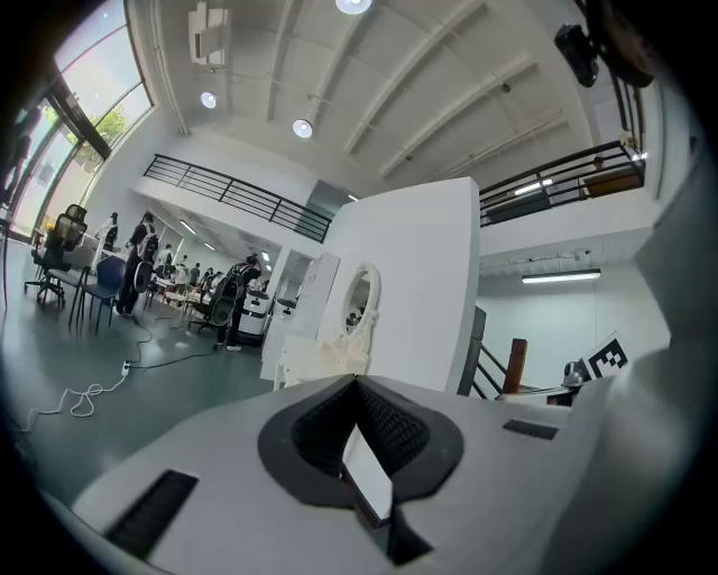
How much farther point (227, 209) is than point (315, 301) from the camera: 1.14m.
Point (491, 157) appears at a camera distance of 3.05m.
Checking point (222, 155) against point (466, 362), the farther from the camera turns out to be point (222, 155).
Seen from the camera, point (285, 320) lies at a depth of 2.45m.
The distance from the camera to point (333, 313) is 1.95m.
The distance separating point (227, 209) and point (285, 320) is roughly 3.42m.
